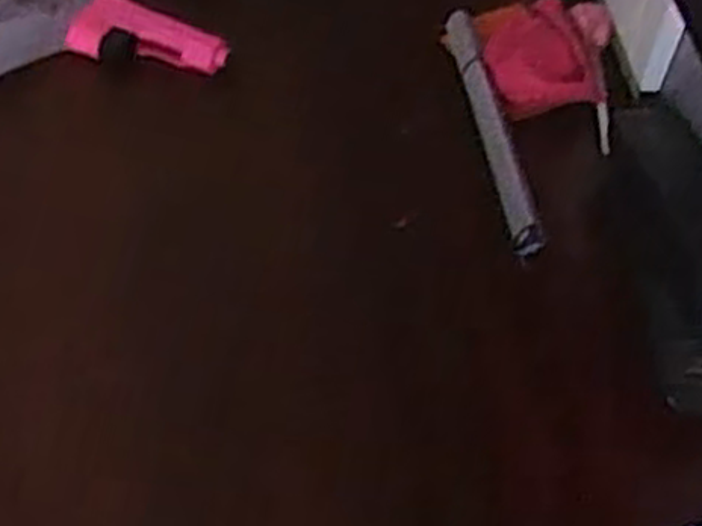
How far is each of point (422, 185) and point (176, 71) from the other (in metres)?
0.144

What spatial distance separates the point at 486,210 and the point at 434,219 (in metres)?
0.024

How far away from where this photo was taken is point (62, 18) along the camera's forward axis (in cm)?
56.5

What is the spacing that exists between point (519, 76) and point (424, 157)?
0.068 metres

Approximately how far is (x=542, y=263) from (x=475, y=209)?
0.041 metres

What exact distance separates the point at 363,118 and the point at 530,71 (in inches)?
3.98

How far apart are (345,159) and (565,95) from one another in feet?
0.366

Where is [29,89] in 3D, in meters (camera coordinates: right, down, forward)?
(-0.155, -0.083, 0.561)

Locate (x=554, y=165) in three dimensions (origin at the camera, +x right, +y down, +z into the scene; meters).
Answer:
(0.089, -0.042, 0.500)

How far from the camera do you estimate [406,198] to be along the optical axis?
20.45 inches

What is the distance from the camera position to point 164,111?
1.846 feet

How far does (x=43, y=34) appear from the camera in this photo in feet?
1.852

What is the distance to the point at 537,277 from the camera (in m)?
0.529

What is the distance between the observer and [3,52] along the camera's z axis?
1.841 ft

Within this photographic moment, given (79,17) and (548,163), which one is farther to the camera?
(79,17)

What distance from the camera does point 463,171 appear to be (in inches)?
20.30

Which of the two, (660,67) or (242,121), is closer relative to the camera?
(660,67)

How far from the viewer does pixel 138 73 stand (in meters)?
0.571

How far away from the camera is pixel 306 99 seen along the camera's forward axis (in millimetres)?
567

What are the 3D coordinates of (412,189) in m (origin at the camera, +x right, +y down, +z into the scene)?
(0.028, -0.033, 0.520)

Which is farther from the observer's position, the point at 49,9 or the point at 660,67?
the point at 49,9
